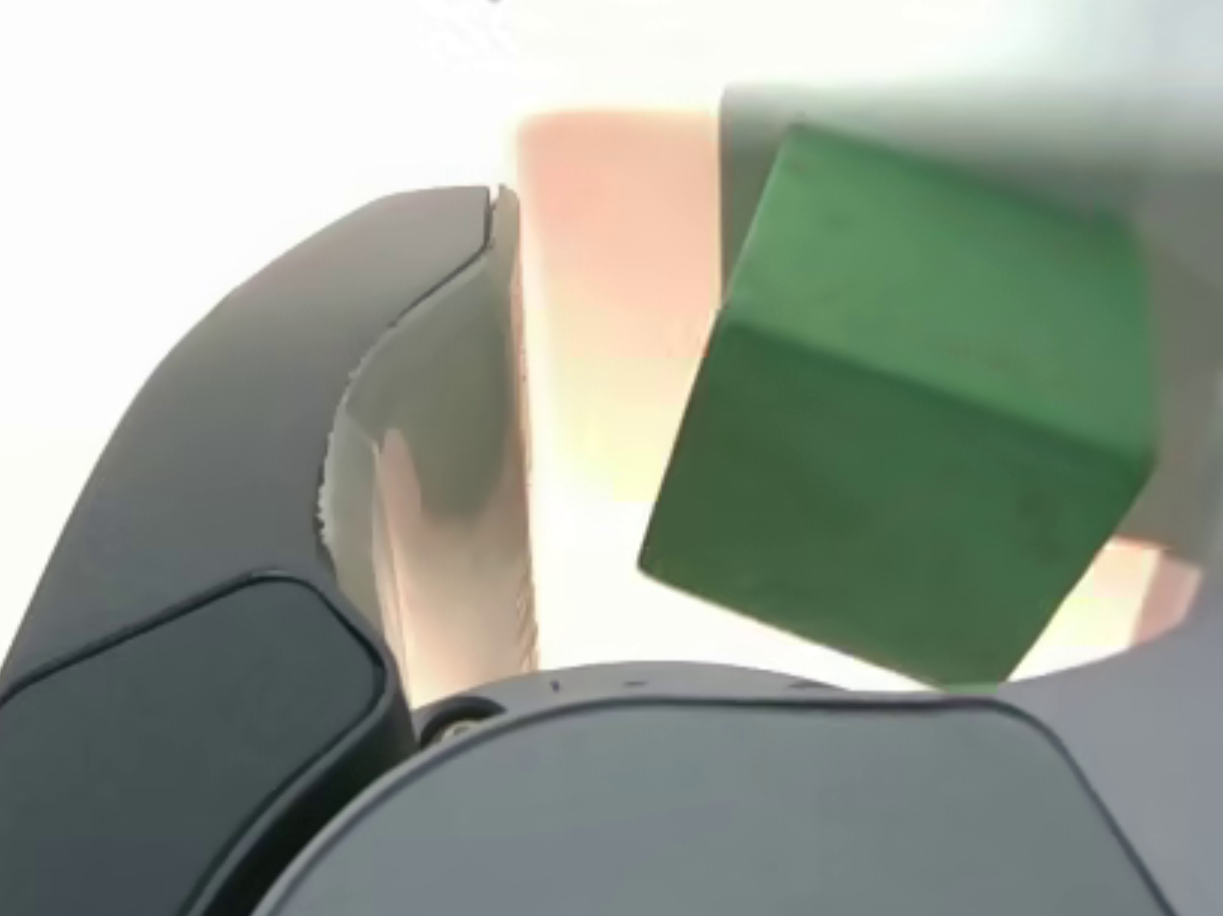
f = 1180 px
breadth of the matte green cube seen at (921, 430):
0.039 metres
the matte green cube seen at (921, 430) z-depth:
0.104 metres
